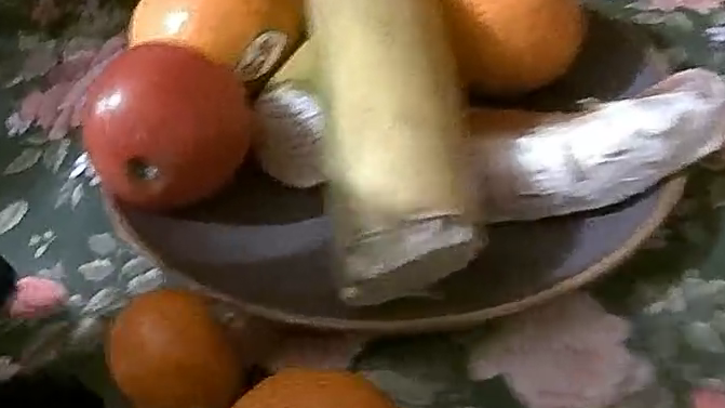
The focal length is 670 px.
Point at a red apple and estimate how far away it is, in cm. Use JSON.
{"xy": [163, 115], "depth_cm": 17.0}
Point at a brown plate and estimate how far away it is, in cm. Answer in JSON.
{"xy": [253, 247], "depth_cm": 19.0}
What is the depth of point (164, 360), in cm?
14.4
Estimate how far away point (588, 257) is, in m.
0.154
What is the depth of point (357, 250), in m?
0.142
